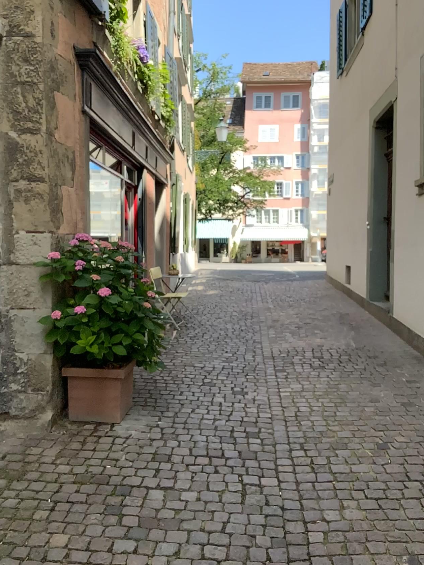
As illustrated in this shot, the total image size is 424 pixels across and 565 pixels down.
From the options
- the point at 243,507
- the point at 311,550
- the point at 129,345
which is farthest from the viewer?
the point at 129,345

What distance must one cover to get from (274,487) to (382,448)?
2.82ft

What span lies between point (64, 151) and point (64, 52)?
2.32 feet

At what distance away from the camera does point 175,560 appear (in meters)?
2.37

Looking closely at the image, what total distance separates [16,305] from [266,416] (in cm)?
195

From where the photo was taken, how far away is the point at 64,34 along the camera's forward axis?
388cm

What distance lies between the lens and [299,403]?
14.1 ft

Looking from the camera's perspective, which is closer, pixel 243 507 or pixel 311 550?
pixel 311 550

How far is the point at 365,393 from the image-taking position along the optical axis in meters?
4.47

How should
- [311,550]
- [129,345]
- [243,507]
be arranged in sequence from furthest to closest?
[129,345] > [243,507] > [311,550]

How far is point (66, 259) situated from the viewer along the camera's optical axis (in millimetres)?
3692

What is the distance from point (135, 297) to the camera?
3.97 metres

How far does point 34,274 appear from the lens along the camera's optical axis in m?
3.64

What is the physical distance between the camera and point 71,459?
3.26m

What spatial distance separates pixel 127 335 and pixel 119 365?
24cm

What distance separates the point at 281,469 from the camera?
3211mm

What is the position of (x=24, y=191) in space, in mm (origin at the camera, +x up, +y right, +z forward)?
(605, -1248, 3570)

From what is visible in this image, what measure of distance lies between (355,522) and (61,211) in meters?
2.69

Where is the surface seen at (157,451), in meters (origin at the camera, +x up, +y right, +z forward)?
(-1.05, -0.34, 3.40)

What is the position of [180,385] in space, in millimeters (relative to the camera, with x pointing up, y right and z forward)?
(-890, -271, 4699)

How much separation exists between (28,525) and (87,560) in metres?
0.41
